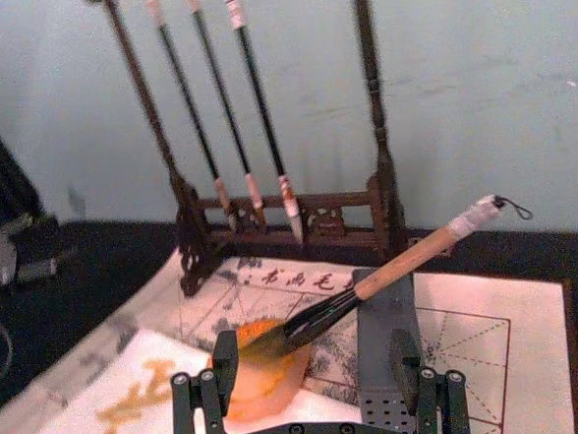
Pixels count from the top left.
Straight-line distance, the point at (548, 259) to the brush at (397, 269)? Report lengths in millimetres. 210 millimetres.
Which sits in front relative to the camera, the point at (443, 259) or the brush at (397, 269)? The brush at (397, 269).
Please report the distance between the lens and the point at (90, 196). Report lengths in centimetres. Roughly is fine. 83 centimetres.
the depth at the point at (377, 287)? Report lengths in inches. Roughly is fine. 11 inches.
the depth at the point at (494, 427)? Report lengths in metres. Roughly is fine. 0.25 metres.
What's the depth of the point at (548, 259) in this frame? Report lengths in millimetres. 372 millimetres.
